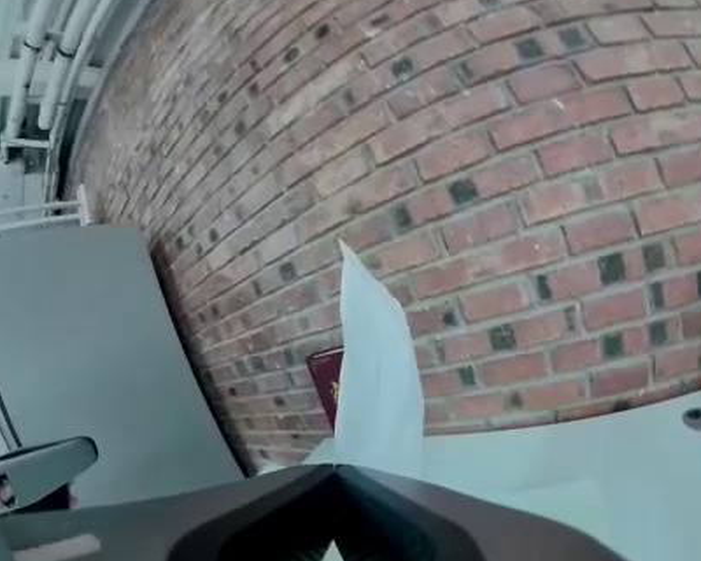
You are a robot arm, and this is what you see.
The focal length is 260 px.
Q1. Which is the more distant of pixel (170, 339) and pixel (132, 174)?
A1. Pixel (132, 174)

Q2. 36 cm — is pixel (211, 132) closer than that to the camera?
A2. No

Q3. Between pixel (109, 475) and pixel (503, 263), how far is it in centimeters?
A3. 90.9 cm

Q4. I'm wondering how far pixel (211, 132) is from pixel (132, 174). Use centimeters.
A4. 50.1 cm

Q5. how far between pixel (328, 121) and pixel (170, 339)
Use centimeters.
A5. 67.7 cm

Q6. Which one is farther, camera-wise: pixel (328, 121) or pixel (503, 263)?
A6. Pixel (328, 121)

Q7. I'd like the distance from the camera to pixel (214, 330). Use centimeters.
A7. 69.6 cm

